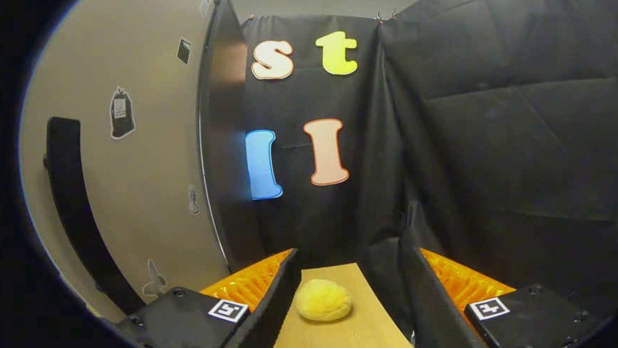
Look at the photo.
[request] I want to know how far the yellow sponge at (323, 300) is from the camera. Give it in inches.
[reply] 19.4 in
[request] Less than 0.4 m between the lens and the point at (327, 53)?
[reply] no
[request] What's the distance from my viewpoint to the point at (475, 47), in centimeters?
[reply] 41.5 cm
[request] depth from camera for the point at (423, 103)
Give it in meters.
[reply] 0.681 m
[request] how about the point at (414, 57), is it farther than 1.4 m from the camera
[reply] no
